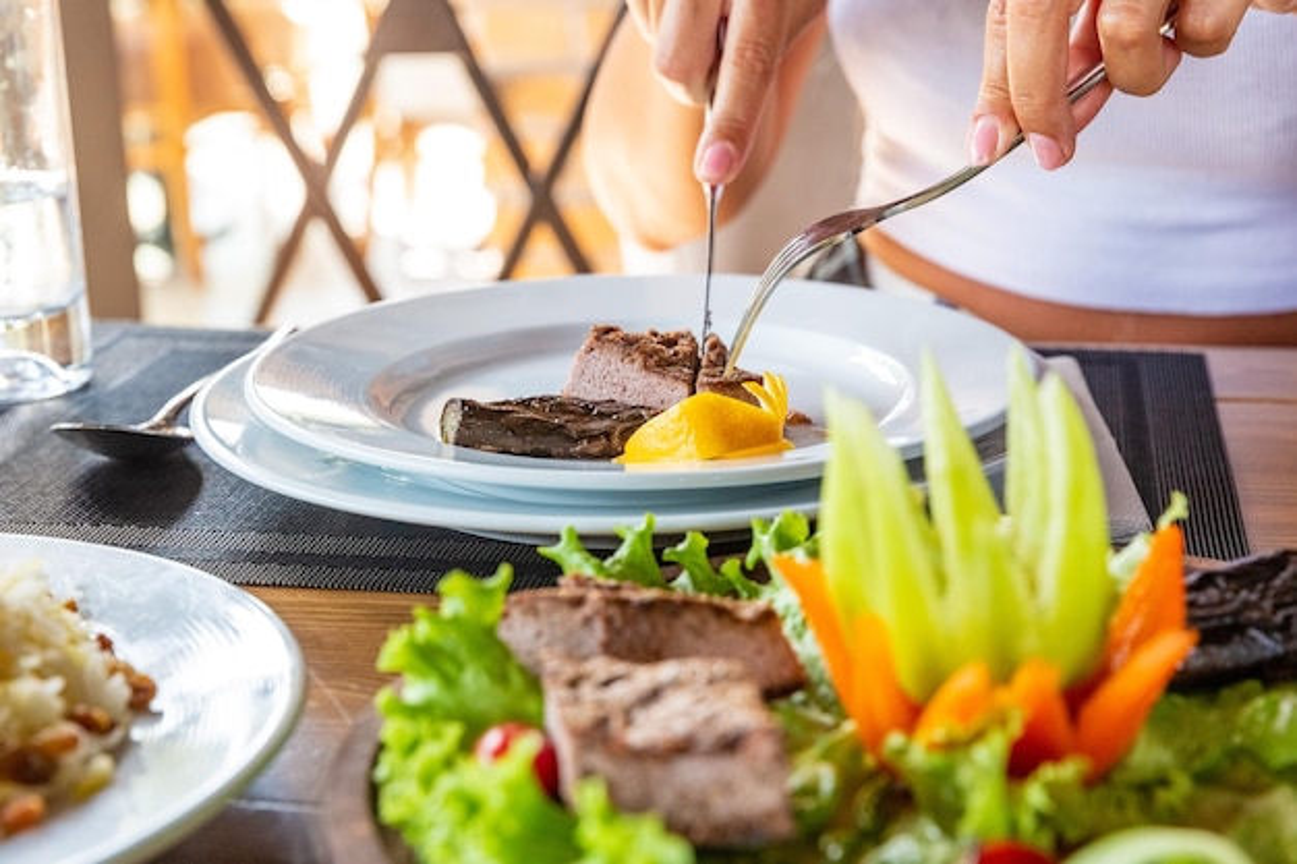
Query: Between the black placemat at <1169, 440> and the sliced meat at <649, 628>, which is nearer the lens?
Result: the sliced meat
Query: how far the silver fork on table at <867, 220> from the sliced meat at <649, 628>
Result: 26.9 cm
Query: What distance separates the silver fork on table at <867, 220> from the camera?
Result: 78.3 cm
